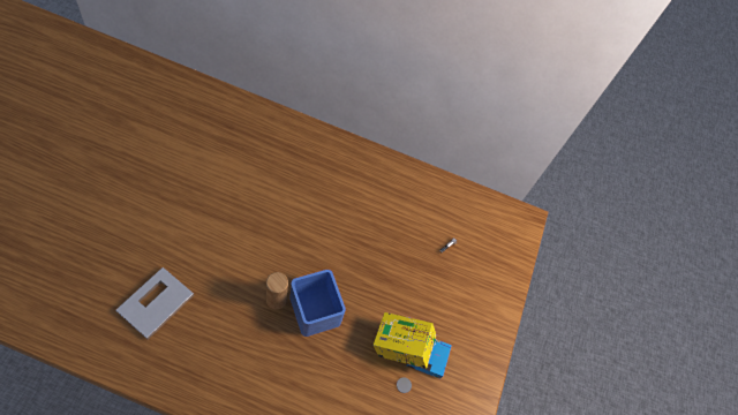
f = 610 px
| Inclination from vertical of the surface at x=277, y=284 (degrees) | 89° |
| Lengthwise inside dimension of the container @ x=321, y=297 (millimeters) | 61 mm |
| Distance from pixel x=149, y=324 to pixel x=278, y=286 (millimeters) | 184 mm |
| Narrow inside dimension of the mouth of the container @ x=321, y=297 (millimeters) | 52 mm |
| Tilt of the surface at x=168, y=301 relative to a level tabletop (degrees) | 0° |
